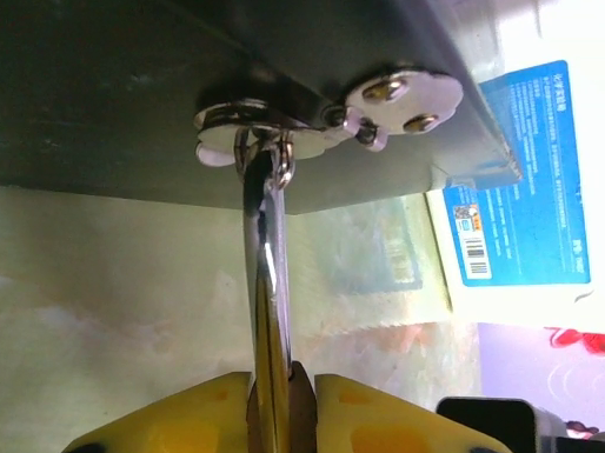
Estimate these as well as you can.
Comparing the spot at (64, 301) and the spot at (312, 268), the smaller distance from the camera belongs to the spot at (64, 301).
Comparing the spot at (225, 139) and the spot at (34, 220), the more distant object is the spot at (34, 220).
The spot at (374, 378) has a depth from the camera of 26.4 centimetres.
